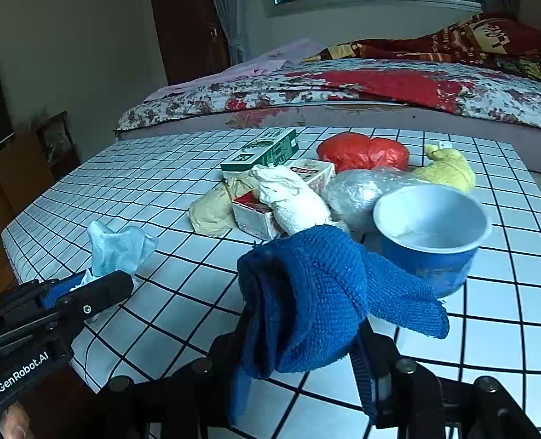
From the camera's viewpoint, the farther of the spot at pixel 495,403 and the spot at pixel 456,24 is the spot at pixel 456,24.
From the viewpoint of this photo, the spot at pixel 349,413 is 5 inches away.
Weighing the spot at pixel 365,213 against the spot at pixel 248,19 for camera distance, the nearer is the spot at pixel 365,213.
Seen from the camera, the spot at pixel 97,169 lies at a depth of 26 inches.
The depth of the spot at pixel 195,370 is 3 inches.
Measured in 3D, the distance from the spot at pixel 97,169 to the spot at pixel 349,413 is 31 inches.
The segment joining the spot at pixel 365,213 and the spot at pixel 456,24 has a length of 69 inches.
